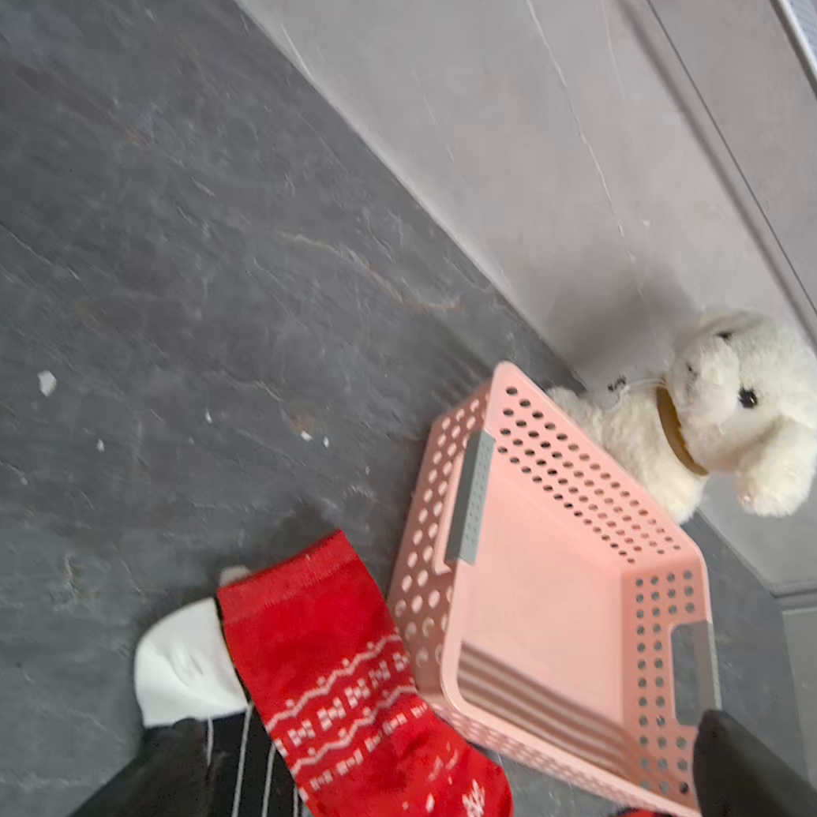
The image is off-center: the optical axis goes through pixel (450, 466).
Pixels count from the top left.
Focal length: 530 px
**Question:** Give me the position of the red snowflake sock, taking the gripper's closed fingertip point as the reference, in centimetres along the camera axes (x right, y down, z forward).
**Answer:** (-2.2, 12.0, 18.2)

